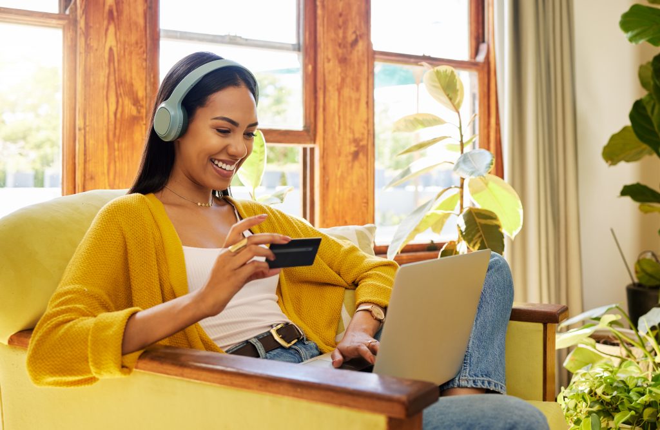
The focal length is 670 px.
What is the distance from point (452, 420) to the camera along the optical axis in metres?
0.99

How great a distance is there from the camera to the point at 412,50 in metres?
3.31

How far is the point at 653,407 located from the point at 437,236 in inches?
58.3

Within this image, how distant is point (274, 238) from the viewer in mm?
1122

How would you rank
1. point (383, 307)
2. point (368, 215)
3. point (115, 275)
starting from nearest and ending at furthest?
1. point (115, 275)
2. point (383, 307)
3. point (368, 215)

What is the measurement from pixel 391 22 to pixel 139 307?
2.32 meters

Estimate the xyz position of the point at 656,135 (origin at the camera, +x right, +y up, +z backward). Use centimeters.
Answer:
(126, 31, -256)

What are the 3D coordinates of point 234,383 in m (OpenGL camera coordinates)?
(-0.14, -0.25, -1.00)

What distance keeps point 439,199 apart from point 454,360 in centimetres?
194

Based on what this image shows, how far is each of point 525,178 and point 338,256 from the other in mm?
1817

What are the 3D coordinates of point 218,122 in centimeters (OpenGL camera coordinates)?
(-25, 20, -148)

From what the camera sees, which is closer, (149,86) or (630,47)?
(149,86)

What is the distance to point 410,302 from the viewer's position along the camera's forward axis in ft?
3.45

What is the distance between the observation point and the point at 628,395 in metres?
2.11

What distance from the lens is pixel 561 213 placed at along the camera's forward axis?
335 centimetres

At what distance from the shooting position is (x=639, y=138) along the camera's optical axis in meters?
2.60

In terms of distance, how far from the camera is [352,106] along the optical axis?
2980 mm

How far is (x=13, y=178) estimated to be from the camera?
7.58ft

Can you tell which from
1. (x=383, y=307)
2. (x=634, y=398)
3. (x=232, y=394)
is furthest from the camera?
(x=634, y=398)

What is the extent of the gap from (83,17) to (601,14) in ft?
8.70

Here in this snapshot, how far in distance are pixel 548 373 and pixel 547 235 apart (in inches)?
70.1

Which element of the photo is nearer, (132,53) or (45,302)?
(45,302)

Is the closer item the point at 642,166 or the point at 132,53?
the point at 132,53
